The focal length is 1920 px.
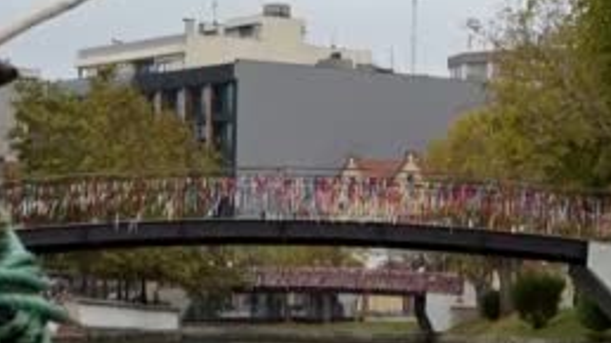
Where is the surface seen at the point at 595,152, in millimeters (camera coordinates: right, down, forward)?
(5618, -364, 37896)

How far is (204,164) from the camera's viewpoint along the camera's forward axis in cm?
5556

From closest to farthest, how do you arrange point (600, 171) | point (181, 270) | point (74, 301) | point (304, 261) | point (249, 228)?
1. point (249, 228)
2. point (600, 171)
3. point (74, 301)
4. point (181, 270)
5. point (304, 261)

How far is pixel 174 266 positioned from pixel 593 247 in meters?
26.7

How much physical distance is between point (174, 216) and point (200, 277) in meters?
27.2

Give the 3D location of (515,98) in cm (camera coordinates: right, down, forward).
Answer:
(407, -143, 3791)

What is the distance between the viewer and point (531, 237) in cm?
2908

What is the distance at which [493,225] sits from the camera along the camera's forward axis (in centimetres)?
2933

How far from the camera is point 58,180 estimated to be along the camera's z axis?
28.2m

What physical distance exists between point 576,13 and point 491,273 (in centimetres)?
1965

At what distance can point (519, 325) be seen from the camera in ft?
145

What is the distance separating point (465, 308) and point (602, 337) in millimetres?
27840

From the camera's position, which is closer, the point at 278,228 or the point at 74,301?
the point at 278,228

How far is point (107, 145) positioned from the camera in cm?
4852

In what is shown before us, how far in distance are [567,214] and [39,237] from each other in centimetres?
806

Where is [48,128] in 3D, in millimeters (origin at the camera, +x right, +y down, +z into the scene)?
(-6405, -1069, 47593)

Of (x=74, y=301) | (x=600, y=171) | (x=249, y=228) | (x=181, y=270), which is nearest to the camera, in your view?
(x=249, y=228)

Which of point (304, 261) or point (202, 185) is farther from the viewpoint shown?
point (304, 261)

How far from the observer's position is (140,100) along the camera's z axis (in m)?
51.6

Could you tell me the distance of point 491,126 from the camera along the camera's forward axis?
4137 cm

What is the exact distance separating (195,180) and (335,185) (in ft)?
7.25

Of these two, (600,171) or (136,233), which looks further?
(600,171)

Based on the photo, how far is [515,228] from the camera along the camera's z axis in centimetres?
2931
